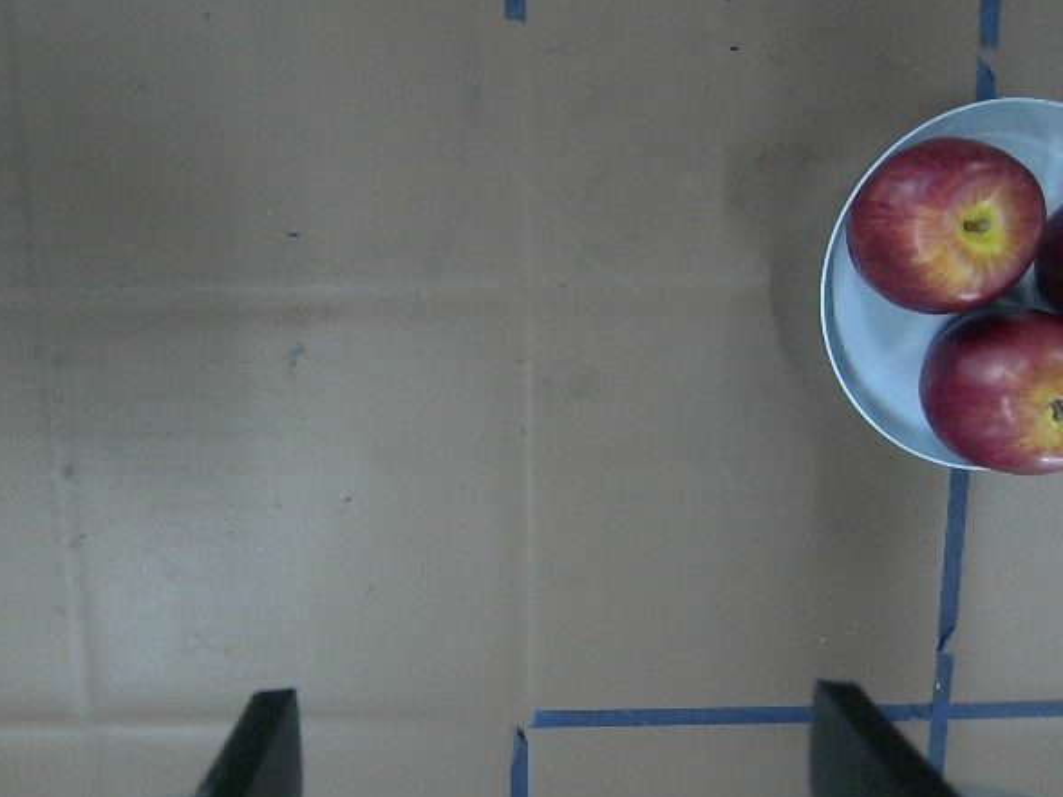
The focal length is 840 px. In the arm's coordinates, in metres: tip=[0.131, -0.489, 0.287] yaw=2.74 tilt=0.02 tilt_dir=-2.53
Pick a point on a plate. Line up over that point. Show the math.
Plate: at (865, 367)
Spot straight below the gripper: (510, 466)
Offset right in the image ≈ 0.185 m
Offset up in the image ≈ 0.048 m
Image right, in the arm's axes = (cos(yaw), sin(yaw)) = (cos(2.74), sin(2.74)) = (-0.920, 0.391)
Image up, in the arm's axes = (-sin(yaw), cos(yaw)) = (-0.391, -0.920)
Move = offset right × image right + offset up × image up = 0.185 × (-0.920, 0.391) + 0.048 × (-0.391, -0.920) = (-0.189, 0.028) m
Goal = tip + move = (0.131, -0.489) + (-0.189, 0.028) = (-0.058, -0.461) m
Length of the move = √((-0.189)² + 0.028²) = 0.191 m
Lined up already (within 0.02 m)? 0.191 ≥ 0.02, so no
